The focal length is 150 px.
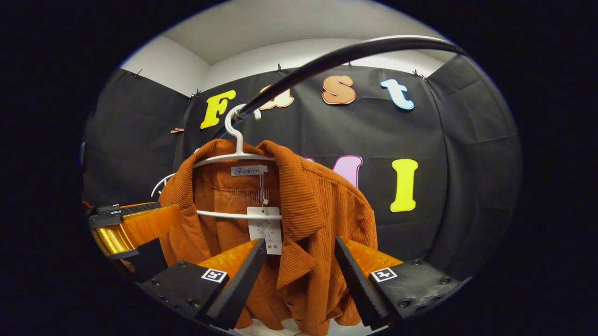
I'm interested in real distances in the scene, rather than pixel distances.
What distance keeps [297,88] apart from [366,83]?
416 mm

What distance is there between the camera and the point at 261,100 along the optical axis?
0.16 m

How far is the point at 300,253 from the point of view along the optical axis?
15.2 cm

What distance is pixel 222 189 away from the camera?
20.5cm

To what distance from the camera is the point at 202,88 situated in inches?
51.01

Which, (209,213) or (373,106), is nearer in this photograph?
(209,213)

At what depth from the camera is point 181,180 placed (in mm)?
169

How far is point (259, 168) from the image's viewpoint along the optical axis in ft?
0.68

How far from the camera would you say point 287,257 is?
0.15 meters

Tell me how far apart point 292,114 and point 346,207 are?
67.3cm

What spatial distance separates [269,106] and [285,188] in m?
0.75

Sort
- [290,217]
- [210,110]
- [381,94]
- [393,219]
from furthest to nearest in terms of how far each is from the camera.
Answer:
[210,110] > [381,94] > [393,219] > [290,217]

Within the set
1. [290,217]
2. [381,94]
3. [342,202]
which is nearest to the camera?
[290,217]

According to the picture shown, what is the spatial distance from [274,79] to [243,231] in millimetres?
982

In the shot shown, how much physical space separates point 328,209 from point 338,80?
2.817ft

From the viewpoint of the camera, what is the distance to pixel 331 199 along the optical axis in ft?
0.63

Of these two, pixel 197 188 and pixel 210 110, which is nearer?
pixel 197 188

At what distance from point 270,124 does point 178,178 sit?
64.3 cm

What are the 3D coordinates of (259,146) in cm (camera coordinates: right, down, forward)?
(-5.7, -4.1, 20.1)

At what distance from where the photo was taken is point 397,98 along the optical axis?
2.042 ft

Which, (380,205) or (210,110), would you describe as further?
(210,110)

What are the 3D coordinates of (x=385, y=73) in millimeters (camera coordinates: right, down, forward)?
(570, -747, 654)

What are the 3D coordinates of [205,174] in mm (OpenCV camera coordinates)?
(-153, 4, 204)
